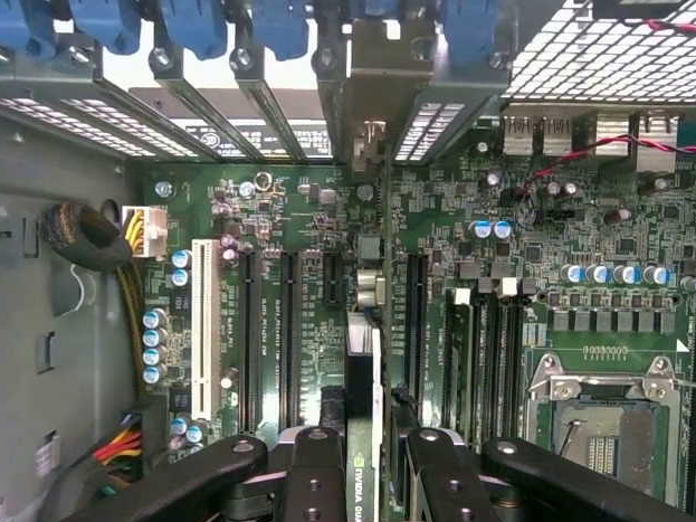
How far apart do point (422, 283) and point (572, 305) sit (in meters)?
0.075

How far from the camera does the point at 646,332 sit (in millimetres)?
216

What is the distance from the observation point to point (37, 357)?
15.7cm

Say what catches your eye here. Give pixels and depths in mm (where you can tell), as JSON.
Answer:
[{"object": "gpu", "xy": [377, 371]}, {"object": "empty processor socket", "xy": [600, 420], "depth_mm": 216}, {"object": "silvery bracket", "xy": [374, 97], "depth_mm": 121}, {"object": "green motherboard", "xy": [526, 212], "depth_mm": 213}]

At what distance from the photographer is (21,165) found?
0.146 m

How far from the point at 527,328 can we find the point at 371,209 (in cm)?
9.7

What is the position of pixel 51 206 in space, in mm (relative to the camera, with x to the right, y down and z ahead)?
(-110, -20, 162)

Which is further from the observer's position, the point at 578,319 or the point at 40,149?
the point at 578,319

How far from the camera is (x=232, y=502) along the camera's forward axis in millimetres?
89

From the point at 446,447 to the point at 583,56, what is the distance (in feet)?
0.402

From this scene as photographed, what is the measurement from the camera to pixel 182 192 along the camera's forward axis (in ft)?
0.710

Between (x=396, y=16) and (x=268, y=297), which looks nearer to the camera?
(x=396, y=16)

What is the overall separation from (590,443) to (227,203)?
8.49 inches

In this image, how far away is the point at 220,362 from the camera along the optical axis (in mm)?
217

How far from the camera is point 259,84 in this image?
0.372 feet

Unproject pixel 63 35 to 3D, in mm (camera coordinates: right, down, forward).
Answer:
(-69, -54, 105)

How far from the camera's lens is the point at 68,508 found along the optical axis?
0.157 m

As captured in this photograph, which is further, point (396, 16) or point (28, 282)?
point (28, 282)
